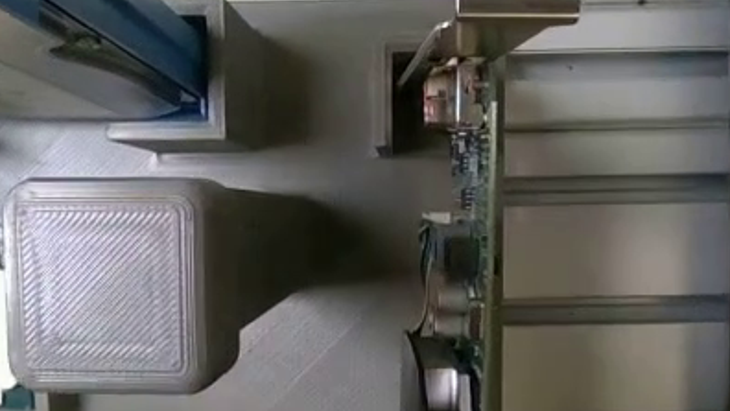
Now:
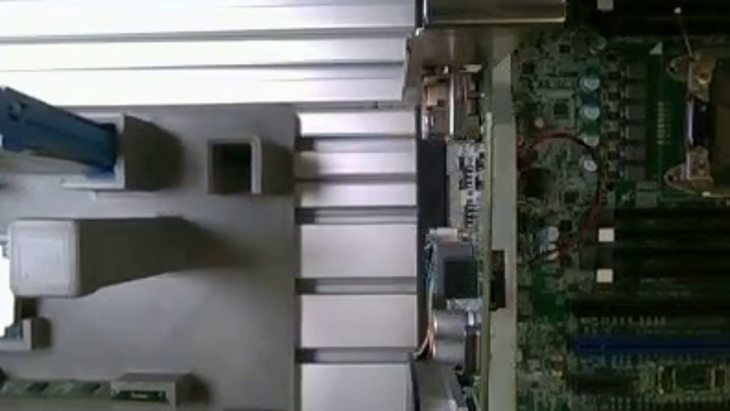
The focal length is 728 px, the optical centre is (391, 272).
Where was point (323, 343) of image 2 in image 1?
[547, 409]
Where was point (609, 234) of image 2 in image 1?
out of view
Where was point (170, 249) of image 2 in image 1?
[298, 253]
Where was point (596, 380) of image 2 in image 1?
out of view
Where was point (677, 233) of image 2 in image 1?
out of view
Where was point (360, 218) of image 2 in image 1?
[613, 195]
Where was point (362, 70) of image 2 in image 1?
out of view
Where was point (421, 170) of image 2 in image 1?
out of view
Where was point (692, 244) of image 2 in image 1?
out of view
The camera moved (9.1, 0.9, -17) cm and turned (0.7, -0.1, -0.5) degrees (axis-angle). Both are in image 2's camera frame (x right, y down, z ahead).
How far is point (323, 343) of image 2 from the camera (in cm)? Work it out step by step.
Same point in image 1: (547, 409)
Lens distortion: small
With the camera's turn undone = (547, 409) rotated by (-0.7, 0.1, 0.5) degrees = (547, 420)
Parallax in x = 547 - 323 = 224 px
Pixels from centre = 547 - 391 = 156 px
Depth = (focal length * move right - pixels from centre * move ahead) / parallax = (728 * 9.1 - 156 * (-17)) / 224 = (6624.8 - (-2652)) / 224 = 9276.8 / 224 = 41.4 cm
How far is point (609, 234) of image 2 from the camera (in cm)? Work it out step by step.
Same point in image 1: out of view, so can't triangulate
Depth: about 36.2 cm
